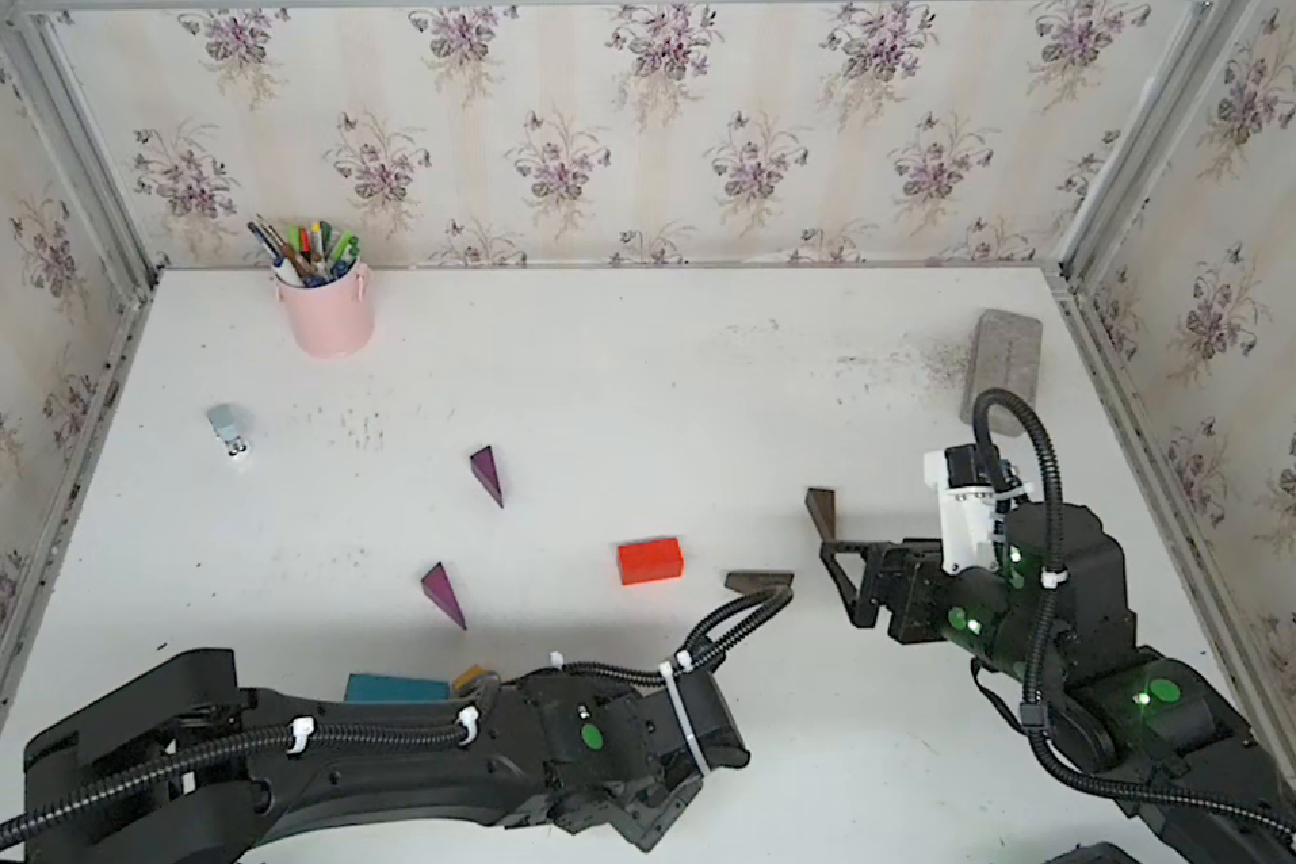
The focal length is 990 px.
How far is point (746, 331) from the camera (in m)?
1.17
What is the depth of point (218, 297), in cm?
120.0
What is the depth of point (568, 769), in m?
0.56
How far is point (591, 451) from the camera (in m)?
1.04
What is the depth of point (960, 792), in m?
0.83
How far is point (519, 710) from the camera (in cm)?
56.0
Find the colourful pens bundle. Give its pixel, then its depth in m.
(316, 253), 1.082 m
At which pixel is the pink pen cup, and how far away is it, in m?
(328, 318), 1.082 m
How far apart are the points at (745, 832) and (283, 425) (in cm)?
61.2
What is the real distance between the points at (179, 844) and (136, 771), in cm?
3.6
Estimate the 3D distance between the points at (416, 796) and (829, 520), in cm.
58.0
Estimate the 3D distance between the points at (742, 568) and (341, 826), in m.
0.54
